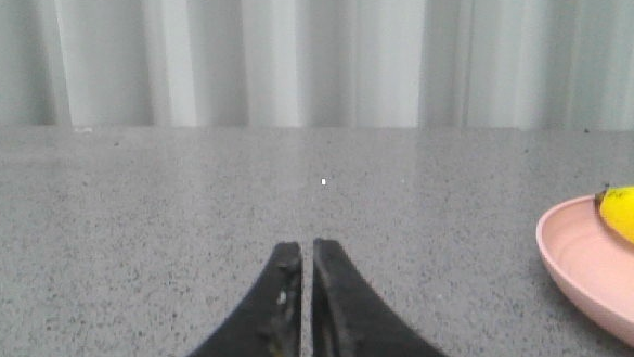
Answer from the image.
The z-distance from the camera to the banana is 34.7 cm.
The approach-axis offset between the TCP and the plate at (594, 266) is 19.1 cm.
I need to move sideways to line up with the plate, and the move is 18.4 cm to the right.
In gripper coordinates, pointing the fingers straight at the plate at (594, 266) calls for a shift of 18.4 cm to the right and 11.3 cm down.
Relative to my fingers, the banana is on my right.
